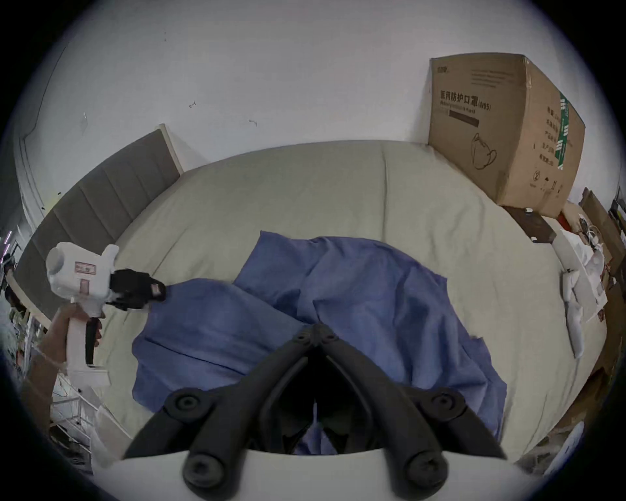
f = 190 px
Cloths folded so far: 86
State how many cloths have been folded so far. 86 cloths
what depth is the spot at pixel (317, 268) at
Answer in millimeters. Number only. 272
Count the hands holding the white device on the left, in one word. One
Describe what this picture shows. A wide-angle view past a black gripper shows a crumpled blue cloth on a pale green bed-like surface, with a hand holding a white device on the left and a cardboard box at the upper right.
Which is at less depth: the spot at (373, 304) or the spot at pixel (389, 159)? spot at (373, 304)
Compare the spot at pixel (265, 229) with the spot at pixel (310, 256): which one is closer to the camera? spot at pixel (310, 256)
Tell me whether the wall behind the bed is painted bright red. No, it's white.
